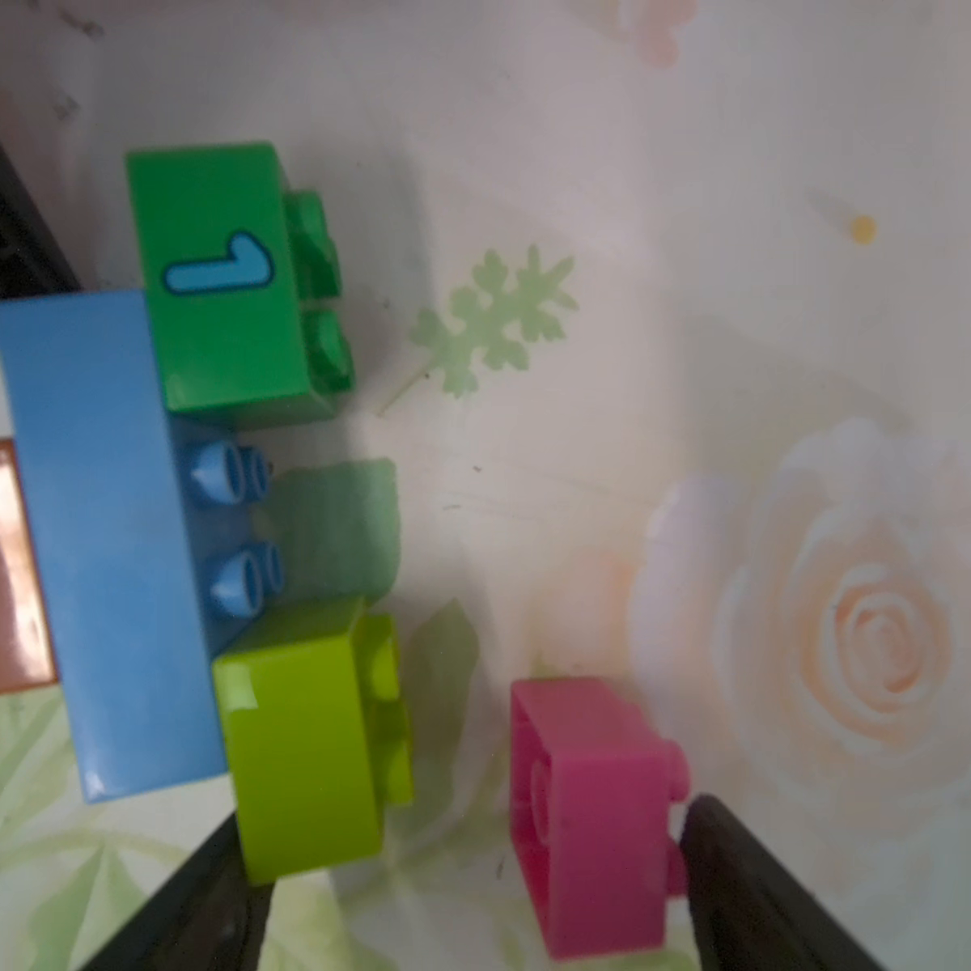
Lateral offset direction of the green brick at (252, 349) relative to the TCP: left or right?
left
What forward distance along the approach axis separates the fingertips from the green brick at (252, 349), in inches? Number only.
0.6
Looking at this photo, what's the depth of the pink brick at (597, 783), in inches? Number only.
3.3
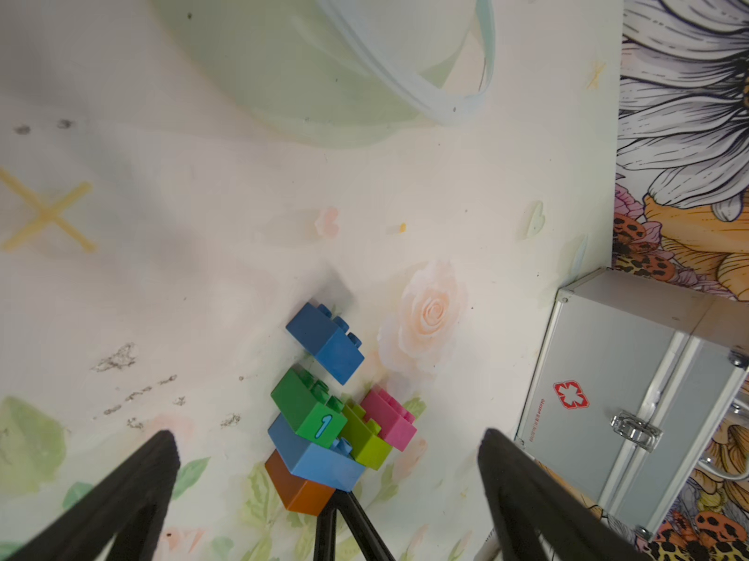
Lateral offset direction of the green brick at (311, 410) relative to the TCP: left or right?
left
What forward distance along the approach axis separates the fingertips from the metal case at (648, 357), in inches? Number only.
8.2
Looking at this photo, what's the depth of the green brick at (311, 410), in inches? Number only.
6.7
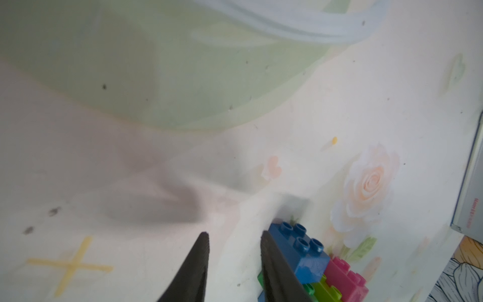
Lateral offset direction of the lego at (307, 259) relative to the TCP: left or right?
right
What forward distance along the approach axis separates the fingertips from the lego at (307, 259), in inches? Number only.
0.2
